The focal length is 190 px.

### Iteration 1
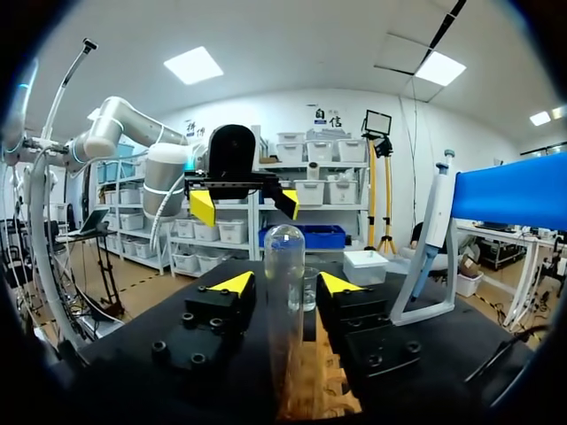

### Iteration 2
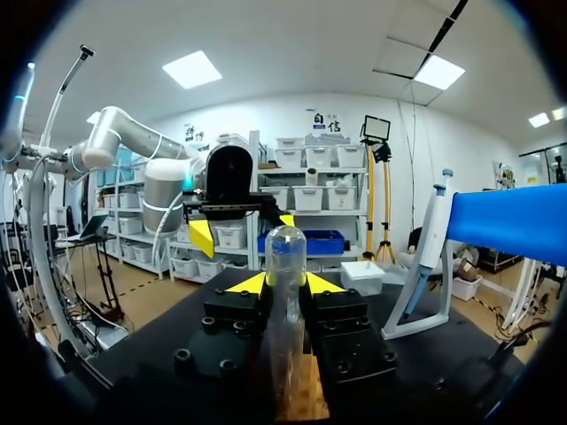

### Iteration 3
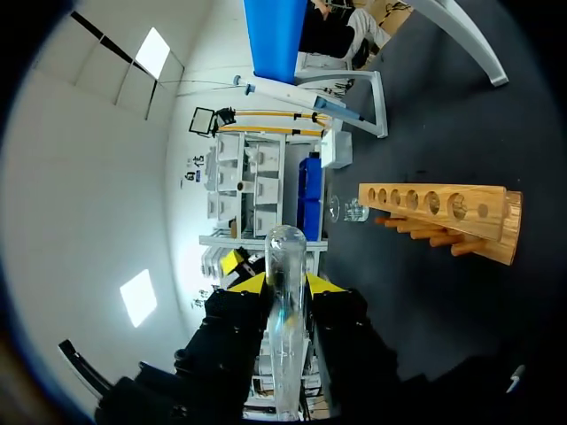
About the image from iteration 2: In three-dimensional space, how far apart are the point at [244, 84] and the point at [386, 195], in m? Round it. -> 2.3 meters.
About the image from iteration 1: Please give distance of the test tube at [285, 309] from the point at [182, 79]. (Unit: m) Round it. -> 2.7 meters.

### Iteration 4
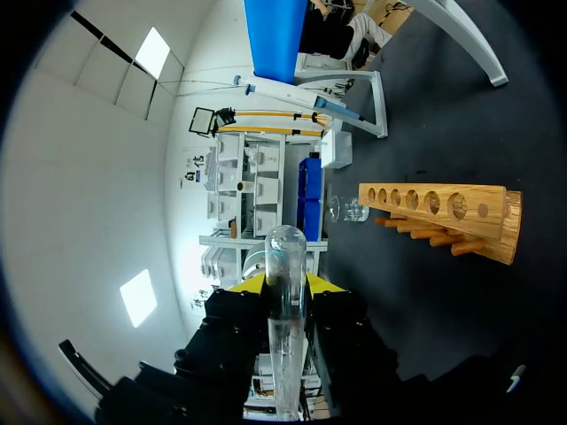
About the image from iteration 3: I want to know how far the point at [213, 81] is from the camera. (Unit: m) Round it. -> 2.2 meters.
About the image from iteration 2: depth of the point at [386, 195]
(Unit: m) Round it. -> 1.8 meters.

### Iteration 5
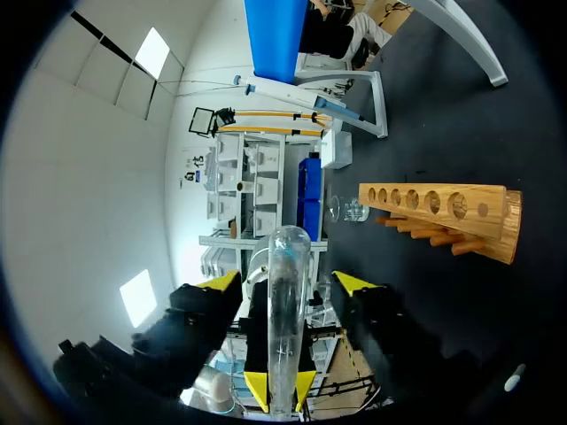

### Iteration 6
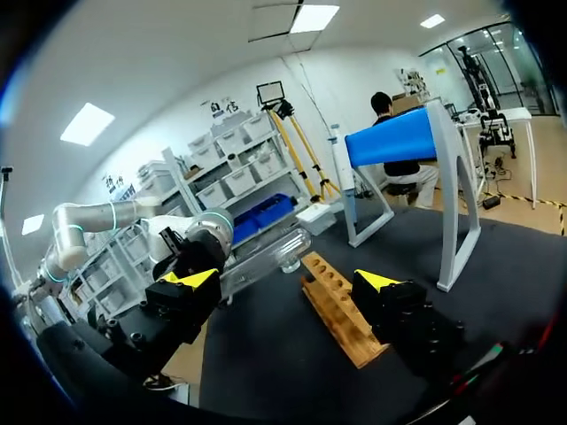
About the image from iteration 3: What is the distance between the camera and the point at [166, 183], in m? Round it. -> 2.3 meters.
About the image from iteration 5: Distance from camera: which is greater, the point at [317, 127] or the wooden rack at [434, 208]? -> The point at [317, 127].
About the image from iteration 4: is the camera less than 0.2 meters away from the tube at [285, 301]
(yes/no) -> Yes.
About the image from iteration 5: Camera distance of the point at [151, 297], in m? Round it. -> 1.7 meters.
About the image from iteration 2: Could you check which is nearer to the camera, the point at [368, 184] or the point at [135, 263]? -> The point at [368, 184].
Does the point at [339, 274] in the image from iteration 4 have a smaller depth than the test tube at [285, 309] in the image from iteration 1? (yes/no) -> No.
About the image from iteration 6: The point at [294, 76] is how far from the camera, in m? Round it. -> 2.4 meters.
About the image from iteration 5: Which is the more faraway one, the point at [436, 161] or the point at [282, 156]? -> The point at [282, 156].
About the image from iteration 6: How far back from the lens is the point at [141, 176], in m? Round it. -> 1.6 meters.
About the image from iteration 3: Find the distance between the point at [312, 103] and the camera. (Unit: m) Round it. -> 0.3 meters.
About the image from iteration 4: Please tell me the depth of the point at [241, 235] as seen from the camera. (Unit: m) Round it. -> 1.9 meters.
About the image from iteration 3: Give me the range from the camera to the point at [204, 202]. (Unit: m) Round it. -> 2.4 meters.
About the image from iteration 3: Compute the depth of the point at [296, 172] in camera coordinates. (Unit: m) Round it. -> 2.4 meters.
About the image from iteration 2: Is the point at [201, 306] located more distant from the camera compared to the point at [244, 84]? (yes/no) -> No.
